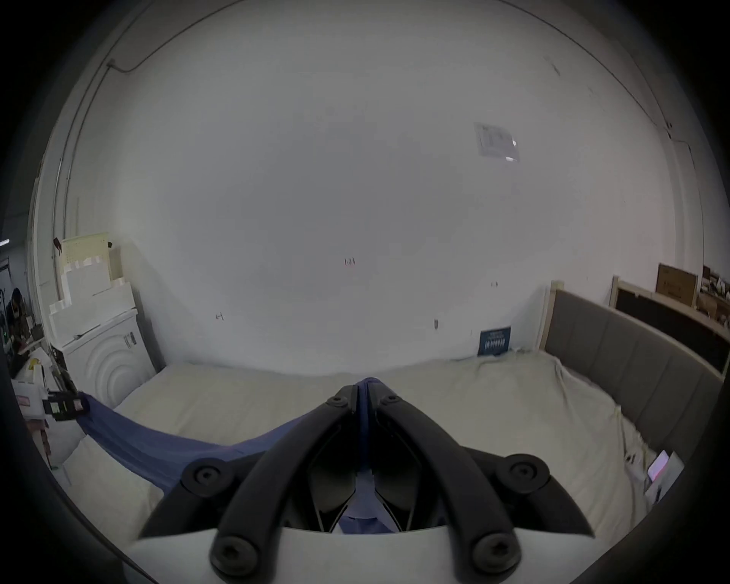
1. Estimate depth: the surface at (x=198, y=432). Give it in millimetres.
That's 470 mm.
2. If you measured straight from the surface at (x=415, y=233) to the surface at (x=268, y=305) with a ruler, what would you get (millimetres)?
Roughly 654 mm in a straight line.
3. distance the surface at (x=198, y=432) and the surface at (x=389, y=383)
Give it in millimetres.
~721 mm
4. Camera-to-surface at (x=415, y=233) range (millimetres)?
778 mm, roughly.
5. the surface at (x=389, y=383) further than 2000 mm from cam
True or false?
false
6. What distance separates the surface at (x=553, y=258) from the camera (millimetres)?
It's roughly 788 mm from the lens.
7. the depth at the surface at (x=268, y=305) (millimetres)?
It's 839 mm away.
